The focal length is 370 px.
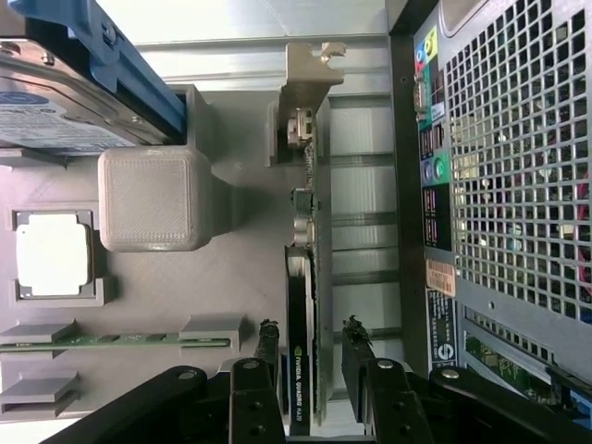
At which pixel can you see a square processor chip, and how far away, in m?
(54, 253), 0.218 m

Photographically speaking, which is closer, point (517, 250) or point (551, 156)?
point (551, 156)

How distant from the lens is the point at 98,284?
0.223 meters

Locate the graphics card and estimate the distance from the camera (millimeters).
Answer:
(302, 304), 165 millimeters

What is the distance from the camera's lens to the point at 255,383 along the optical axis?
0.093 meters

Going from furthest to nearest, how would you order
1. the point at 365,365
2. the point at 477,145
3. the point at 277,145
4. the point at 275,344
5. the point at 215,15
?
the point at 215,15 > the point at 277,145 > the point at 477,145 > the point at 275,344 > the point at 365,365

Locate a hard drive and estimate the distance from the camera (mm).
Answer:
[55, 110], 135 mm

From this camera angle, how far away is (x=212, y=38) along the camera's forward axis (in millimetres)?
239

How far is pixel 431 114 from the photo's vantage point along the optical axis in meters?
0.207

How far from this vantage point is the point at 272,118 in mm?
199

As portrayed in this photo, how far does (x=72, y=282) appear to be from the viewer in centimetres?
22.0

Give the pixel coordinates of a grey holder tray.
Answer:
[231,278]

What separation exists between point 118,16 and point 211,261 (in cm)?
17.3

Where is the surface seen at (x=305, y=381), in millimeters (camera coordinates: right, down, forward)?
(5, 72, 167)

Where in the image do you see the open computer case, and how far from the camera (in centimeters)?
(499, 186), 15.0 centimeters

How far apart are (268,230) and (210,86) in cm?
10.3

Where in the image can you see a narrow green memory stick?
(110, 340)

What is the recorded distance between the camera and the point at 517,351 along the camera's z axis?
15.0 centimetres

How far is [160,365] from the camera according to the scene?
23.8 centimetres

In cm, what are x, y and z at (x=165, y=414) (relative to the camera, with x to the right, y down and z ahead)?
(-3.0, 4.4, 8.4)

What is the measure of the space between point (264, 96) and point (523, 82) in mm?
151

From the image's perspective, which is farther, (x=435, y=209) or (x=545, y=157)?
(x=435, y=209)

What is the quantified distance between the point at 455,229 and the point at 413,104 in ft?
0.280
